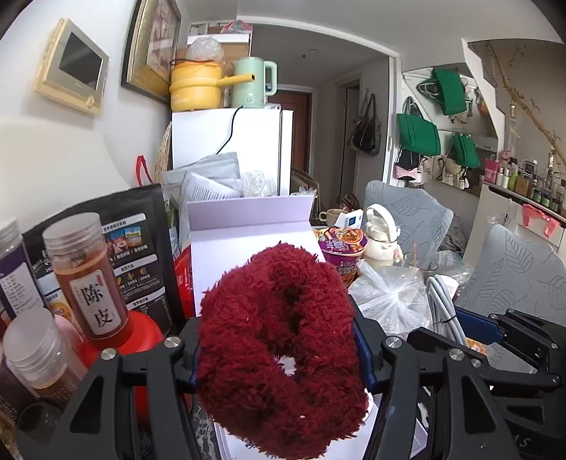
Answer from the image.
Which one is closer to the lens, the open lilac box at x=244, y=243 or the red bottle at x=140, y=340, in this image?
The red bottle.

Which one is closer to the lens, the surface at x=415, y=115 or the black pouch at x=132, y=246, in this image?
The black pouch at x=132, y=246.

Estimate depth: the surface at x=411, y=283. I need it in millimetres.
344 mm.

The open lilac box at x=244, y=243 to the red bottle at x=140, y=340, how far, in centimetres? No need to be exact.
24 cm.

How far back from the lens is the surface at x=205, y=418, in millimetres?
218 mm.

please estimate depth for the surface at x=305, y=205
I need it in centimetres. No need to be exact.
42 cm.

